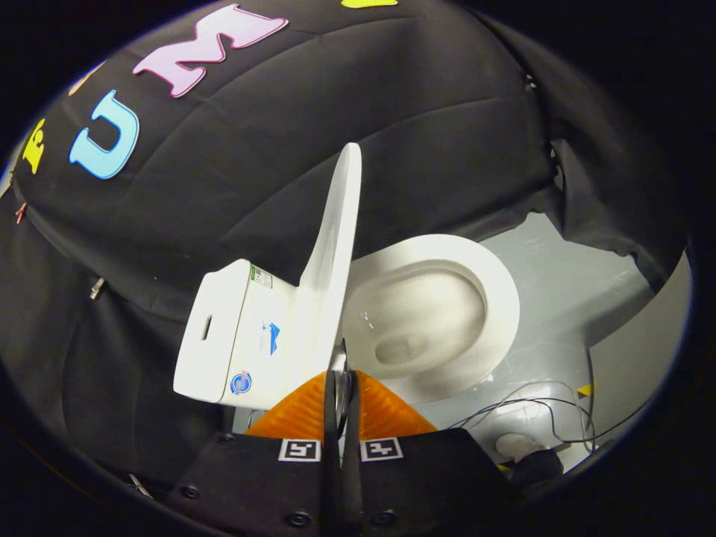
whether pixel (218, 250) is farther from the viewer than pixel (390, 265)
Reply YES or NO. YES
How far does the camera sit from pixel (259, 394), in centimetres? 37.4
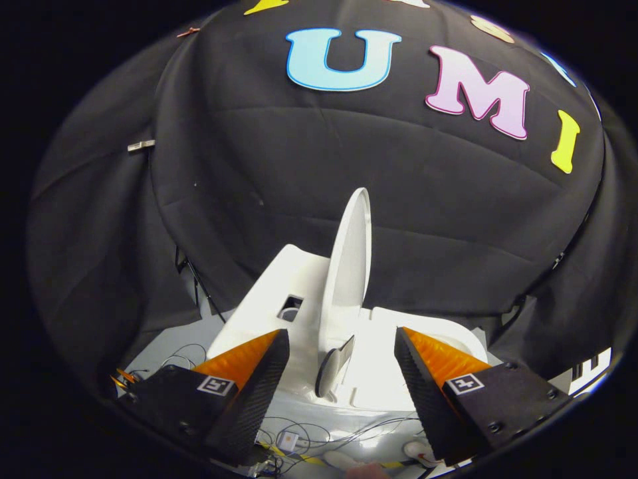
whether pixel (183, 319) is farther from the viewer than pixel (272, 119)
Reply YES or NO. YES
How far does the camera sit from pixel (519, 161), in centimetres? 43.0
